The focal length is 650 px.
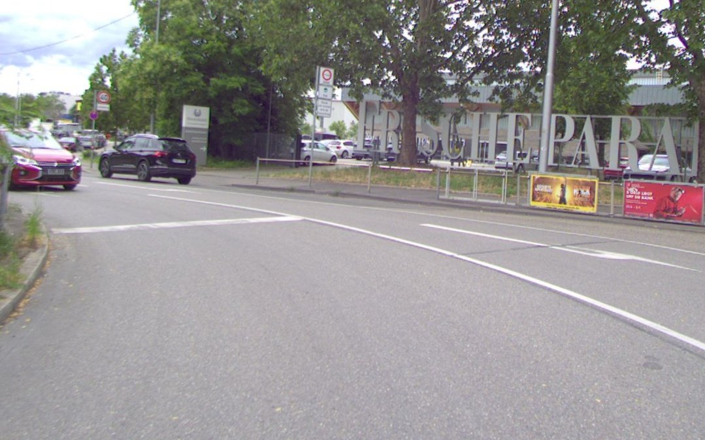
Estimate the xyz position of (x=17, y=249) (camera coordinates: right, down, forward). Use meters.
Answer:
(-3.50, 0.28, 7.01)

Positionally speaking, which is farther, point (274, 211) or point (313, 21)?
point (313, 21)

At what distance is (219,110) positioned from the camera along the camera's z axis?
126ft

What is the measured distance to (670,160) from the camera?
80.4ft

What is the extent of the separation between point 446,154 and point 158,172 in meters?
12.9

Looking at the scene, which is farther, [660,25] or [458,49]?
[458,49]

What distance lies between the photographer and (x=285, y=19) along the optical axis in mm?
25195

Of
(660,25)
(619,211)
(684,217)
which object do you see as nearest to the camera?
(684,217)

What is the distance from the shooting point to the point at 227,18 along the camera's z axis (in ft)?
113

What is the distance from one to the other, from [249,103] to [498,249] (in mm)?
30996

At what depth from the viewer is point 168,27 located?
41048 millimetres

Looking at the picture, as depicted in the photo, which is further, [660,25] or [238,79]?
[238,79]

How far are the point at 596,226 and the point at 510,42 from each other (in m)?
18.2

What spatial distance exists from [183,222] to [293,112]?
96.0 ft

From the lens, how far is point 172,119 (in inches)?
1496

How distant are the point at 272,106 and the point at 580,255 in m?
33.5

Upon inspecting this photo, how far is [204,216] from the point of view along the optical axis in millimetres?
11682

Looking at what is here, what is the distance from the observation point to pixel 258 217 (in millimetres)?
11752

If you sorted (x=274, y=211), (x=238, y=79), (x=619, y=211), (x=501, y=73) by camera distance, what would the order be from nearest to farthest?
(x=274, y=211) → (x=619, y=211) → (x=501, y=73) → (x=238, y=79)

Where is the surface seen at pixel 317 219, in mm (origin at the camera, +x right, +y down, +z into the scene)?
(-612, -23, 11737)

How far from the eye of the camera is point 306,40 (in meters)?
28.8

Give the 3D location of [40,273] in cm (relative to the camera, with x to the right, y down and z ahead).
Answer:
(-310, 50, 667)

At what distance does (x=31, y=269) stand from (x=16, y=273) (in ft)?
1.19
